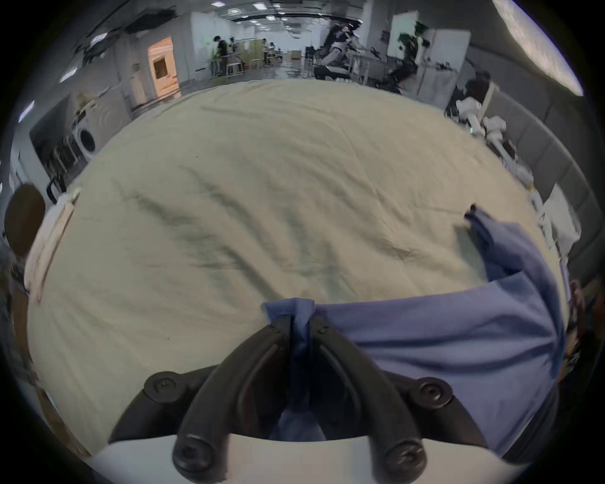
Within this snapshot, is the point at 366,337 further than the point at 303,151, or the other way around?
the point at 303,151

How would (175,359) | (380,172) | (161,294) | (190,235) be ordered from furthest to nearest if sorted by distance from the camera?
(380,172)
(190,235)
(161,294)
(175,359)

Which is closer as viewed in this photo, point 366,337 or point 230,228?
point 366,337

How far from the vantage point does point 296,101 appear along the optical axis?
0.315 metres

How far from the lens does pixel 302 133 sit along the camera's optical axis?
0.721 ft

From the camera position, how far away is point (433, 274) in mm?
124

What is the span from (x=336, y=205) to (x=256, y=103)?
0.343m

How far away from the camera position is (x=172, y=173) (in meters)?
0.172

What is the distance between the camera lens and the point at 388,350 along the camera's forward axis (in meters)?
0.103

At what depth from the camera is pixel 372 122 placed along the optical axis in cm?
27.3

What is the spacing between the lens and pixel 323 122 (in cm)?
24.7

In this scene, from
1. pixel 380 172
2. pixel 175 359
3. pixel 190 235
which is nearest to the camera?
pixel 175 359

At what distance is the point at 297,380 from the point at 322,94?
1.824 feet

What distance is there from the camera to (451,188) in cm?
18.5

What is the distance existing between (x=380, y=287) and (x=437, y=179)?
7.52 inches

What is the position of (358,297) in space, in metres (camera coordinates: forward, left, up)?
(0.112, -0.037, -0.037)

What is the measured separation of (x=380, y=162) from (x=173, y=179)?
0.250 m

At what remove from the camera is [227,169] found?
6.74 inches

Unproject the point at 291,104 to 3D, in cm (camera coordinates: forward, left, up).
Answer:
(29.8, 2.4, 28.6)

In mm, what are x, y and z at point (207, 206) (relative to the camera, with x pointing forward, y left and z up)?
(143, 86, 32)

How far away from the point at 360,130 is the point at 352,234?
211 mm

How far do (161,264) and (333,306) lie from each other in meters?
0.135

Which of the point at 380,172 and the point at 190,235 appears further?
the point at 380,172
